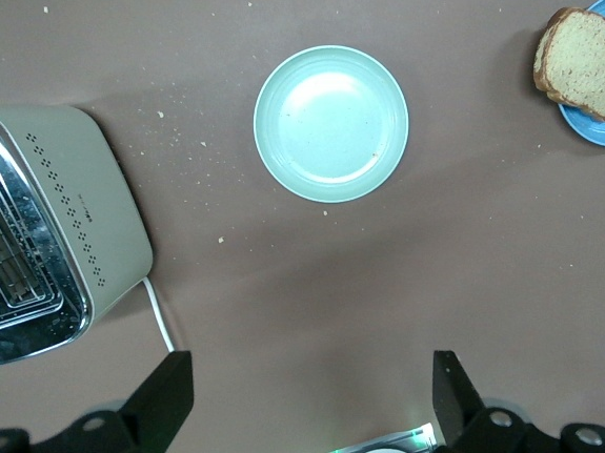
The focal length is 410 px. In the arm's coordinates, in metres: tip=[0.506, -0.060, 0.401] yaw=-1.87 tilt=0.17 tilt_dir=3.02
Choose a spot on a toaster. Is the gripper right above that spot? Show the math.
Toaster: at (76, 250)
Where the gripper would land: (323, 177)
Error right in the picture ~ -0.243 m
Error up in the picture ~ -0.036 m
Picture right, in the arm's axes = (cos(yaw), sin(yaw)) = (cos(-1.87), sin(-1.87)) = (-0.295, -0.956)
Picture up, in the arm's axes = (-sin(yaw), cos(yaw)) = (0.956, -0.295)
Move = error right * picture right + error up * picture up = -0.243 * (-0.295, -0.956) + (-0.036) * (0.956, -0.295) = (0.037, 0.243) m
Goal = tip + move = (0.506, -0.060) + (0.037, 0.243) = (0.543, 0.183) m
Distance to move = sqrt(0.037**2 + 0.243**2) = 0.246 m
Lined up (within 0.02 m)? 0.246 >= 0.02, so no
